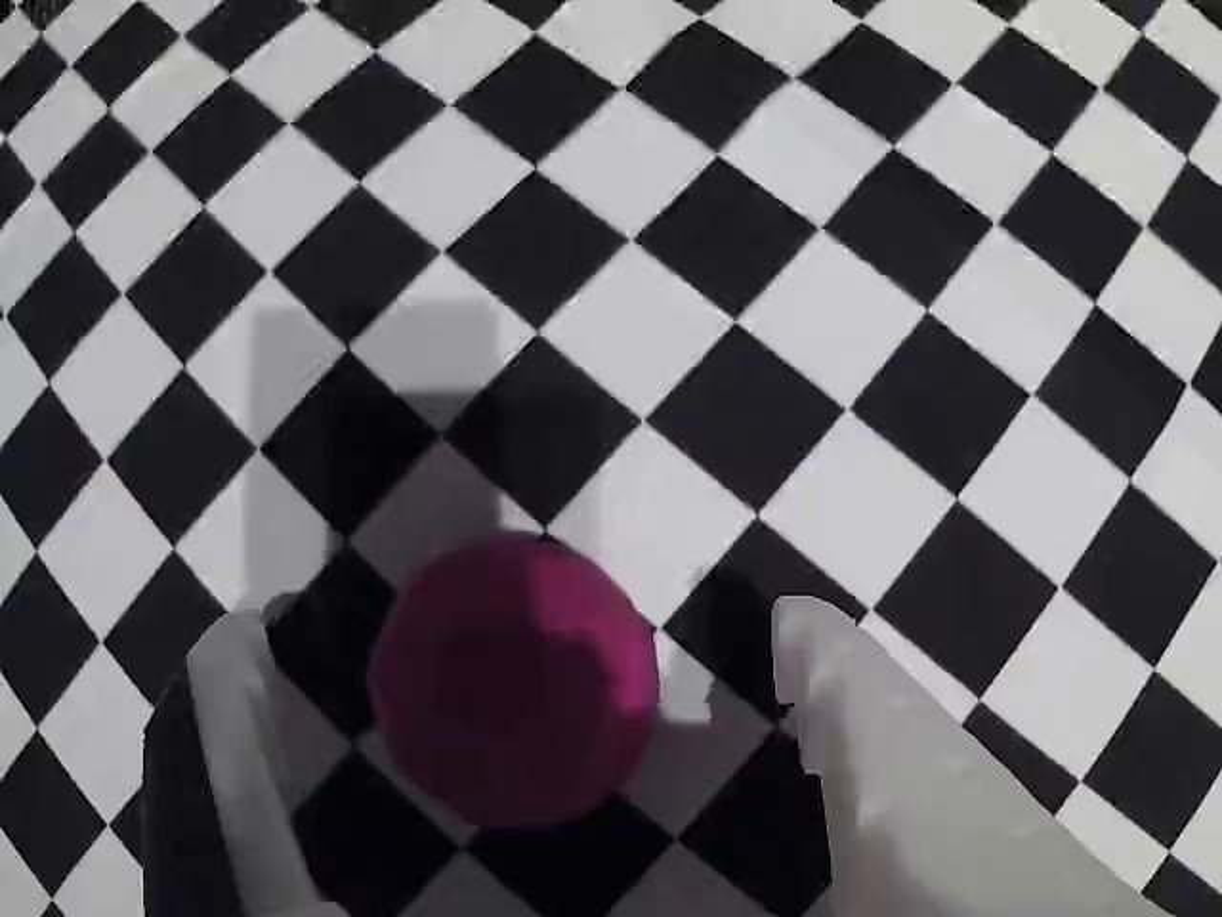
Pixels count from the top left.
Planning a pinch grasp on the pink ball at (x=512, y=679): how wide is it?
3 centimetres.
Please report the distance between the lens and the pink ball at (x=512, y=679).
11 centimetres.
